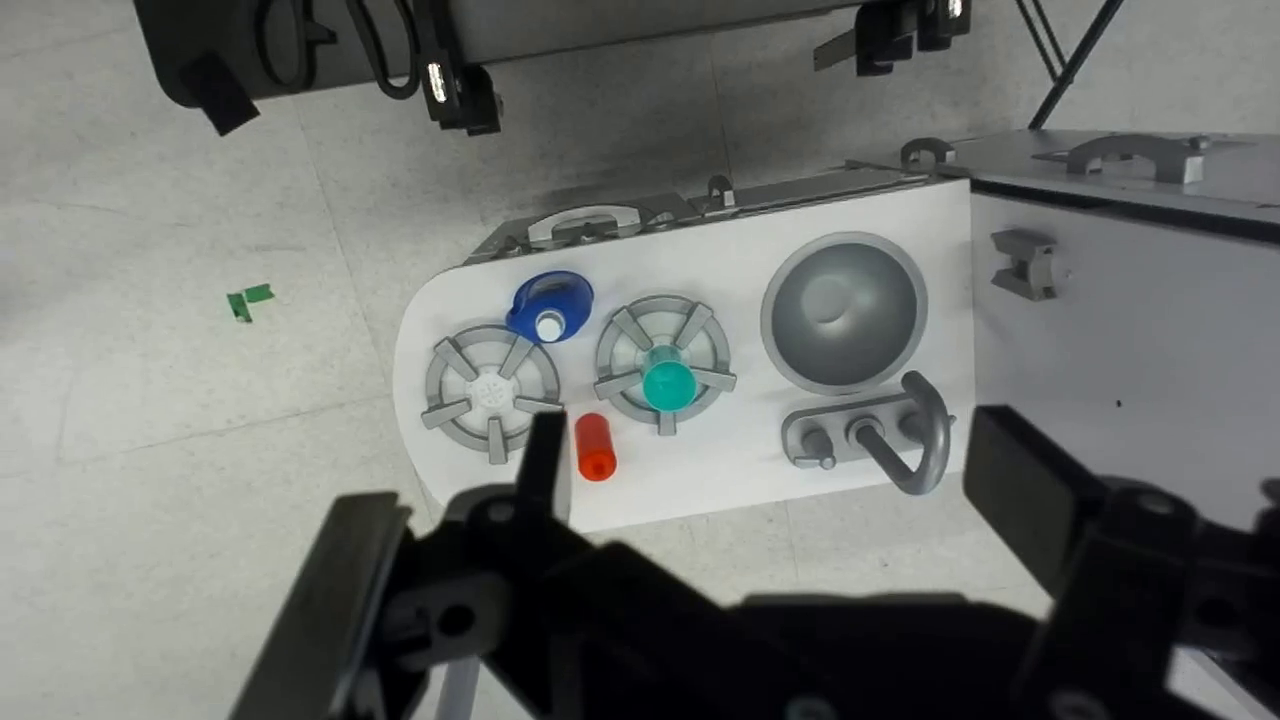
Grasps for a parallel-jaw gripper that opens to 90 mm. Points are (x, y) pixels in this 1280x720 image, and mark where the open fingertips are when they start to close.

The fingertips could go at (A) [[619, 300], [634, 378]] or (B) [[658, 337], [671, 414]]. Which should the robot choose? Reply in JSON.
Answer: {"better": "B", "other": "finger_hits_object"}

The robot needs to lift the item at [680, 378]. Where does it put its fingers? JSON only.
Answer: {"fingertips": [[627, 380], [700, 355]]}

